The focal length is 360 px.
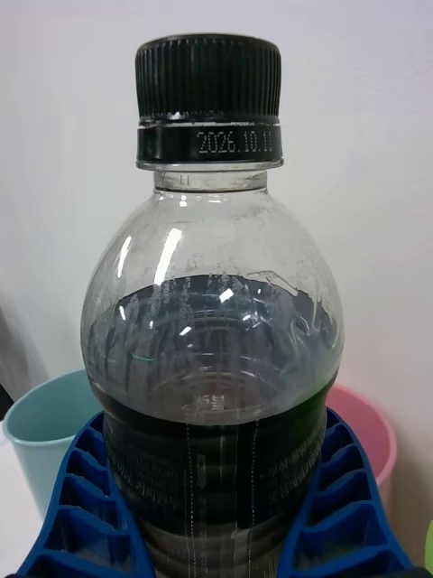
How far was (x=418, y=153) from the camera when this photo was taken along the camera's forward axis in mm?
254

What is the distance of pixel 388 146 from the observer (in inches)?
10.52

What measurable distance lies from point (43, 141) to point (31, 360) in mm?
882

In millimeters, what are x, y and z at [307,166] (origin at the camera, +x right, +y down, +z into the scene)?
(85, -113, 320)

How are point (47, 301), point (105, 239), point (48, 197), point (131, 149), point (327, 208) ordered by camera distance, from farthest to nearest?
point (47, 301) → point (48, 197) → point (105, 239) → point (131, 149) → point (327, 208)

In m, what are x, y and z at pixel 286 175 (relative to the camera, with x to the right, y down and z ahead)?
(0.070, -0.111, 0.338)

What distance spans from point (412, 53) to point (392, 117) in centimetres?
3.9

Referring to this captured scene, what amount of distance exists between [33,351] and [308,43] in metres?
1.24

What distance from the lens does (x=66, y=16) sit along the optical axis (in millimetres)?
511

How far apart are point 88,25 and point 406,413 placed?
612 mm

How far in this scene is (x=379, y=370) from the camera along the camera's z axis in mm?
330

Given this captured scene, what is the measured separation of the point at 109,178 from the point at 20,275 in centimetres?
67.0

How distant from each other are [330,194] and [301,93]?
89 millimetres

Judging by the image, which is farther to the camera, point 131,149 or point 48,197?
point 48,197

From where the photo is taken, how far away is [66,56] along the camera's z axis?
54.2cm

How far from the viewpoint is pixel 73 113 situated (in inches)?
22.98

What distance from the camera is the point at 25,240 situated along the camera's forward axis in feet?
3.09

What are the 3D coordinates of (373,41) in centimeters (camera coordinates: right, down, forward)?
(11.6, -18.0, 25.2)

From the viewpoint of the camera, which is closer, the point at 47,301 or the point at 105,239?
the point at 105,239

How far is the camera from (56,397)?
1.529 ft

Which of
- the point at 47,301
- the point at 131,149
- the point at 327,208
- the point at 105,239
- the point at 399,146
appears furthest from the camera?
the point at 47,301

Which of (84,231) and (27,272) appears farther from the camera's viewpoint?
(27,272)

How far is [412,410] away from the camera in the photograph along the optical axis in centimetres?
31.7
